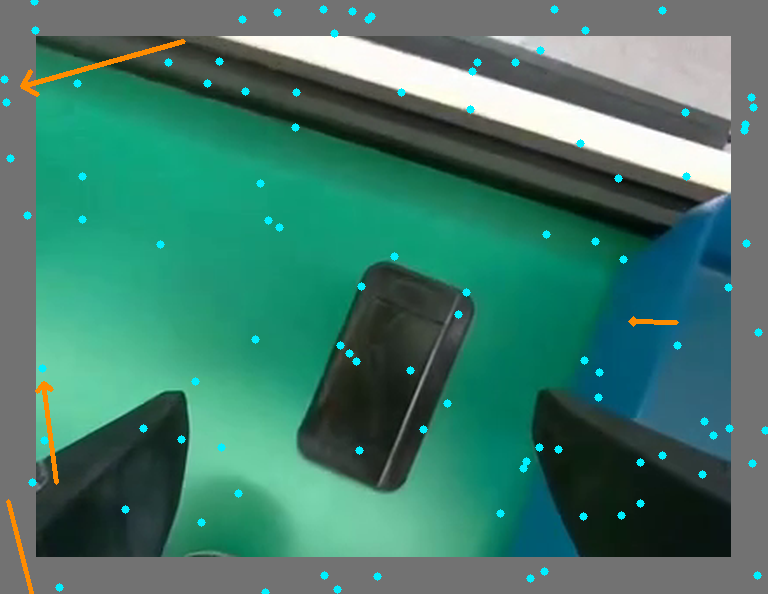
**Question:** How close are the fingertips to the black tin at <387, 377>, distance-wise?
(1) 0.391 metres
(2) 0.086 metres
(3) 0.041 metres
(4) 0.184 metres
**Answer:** 3

